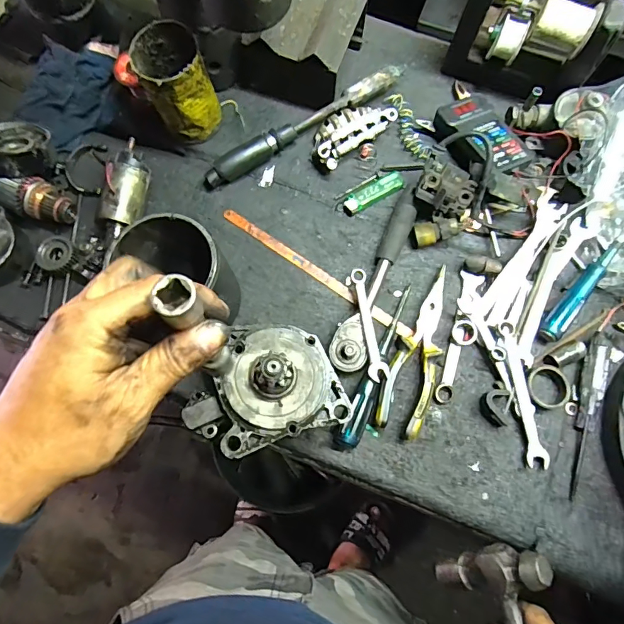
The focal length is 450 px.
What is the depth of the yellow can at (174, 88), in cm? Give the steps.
Edges: (154, 20), (200, 142)
True size parallel to the image plane ~ 15.4 cm
Apparent size = sqrt((200 - 154)**2 + (142 - 20)**2) = 130 px
Depth = focal length * true size / apparent size = 450 * 15.4 / 130 = 53.3 cm
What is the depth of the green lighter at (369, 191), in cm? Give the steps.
Edges: (343, 209), (402, 177)
True size parallel to the image plane ~ 8.3 cm
Apparent size = sqrt((402 - 343)**2 + (209 - 177)**2) = 67 px
Depth = focal length * true size / apparent size = 450 * 8.3 / 67 = 55.7 cm
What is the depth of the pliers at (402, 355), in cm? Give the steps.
Edges: (445, 266), (406, 439)
True size parallel to the image plane ~ 19.7 cm
Apparent size = sqrt((445 - 406)**2 + (439 - 266)**2) = 177 px
Depth = focal length * true size / apparent size = 450 * 19.7 / 177 = 50.1 cm
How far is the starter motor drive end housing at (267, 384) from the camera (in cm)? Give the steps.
Edges: (181, 410), (352, 409)
True size parallel to the image plane ~ 16.4 cm
Apparent size = sqrt((352 - 181)**2 + (410 - 409)**2) = 171 px
Depth = focal length * true size / apparent size = 450 * 16.4 / 171 = 43.2 cm
